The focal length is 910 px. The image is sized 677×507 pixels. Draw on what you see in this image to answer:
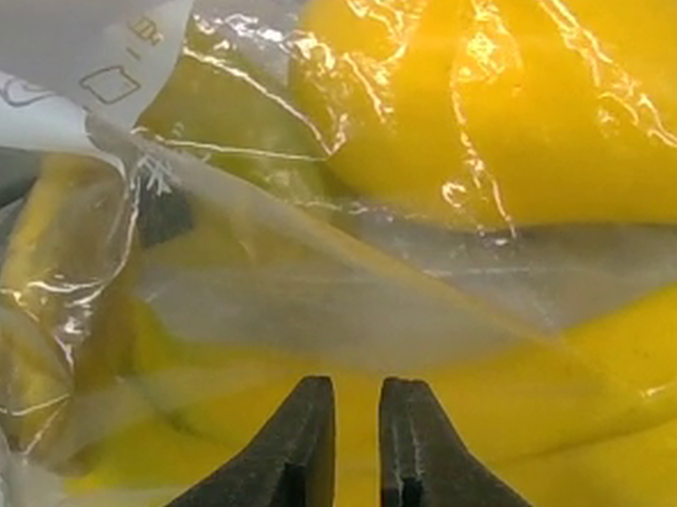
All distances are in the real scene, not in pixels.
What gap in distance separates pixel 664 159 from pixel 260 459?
0.103 metres

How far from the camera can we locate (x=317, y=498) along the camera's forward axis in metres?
0.111

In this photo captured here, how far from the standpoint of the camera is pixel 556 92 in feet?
0.563

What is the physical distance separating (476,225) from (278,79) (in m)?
0.055

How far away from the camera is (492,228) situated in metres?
0.200

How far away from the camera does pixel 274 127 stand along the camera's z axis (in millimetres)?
206

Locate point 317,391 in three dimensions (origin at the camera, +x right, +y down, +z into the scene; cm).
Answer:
(-0.3, 2.1, 13.6)

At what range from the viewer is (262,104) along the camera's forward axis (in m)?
0.205

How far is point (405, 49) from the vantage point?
0.612 feet

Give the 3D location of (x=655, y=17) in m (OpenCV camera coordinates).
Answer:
(0.060, -0.044, 0.167)

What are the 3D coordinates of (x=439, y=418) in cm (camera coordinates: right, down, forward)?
(1.4, 2.2, 12.0)

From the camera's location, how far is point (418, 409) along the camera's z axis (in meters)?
0.124

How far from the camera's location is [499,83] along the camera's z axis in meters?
0.176

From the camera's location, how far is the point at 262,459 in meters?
0.104

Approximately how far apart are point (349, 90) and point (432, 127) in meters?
0.020
